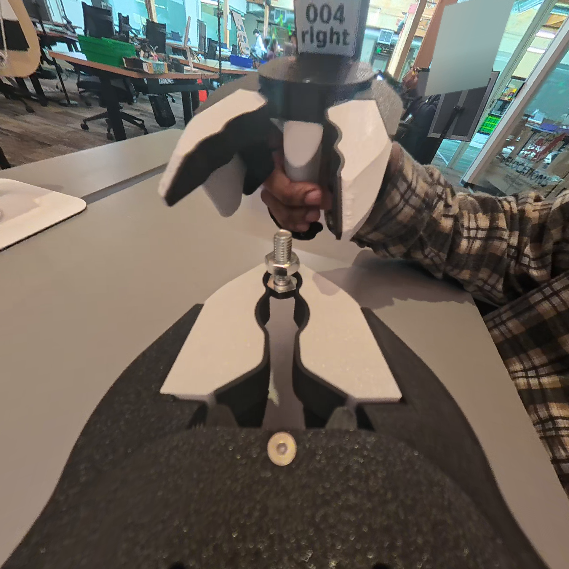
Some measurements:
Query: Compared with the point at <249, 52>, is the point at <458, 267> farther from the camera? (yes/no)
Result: No
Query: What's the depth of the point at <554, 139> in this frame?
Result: 2.52 m
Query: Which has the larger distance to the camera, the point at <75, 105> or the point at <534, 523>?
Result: The point at <75, 105>
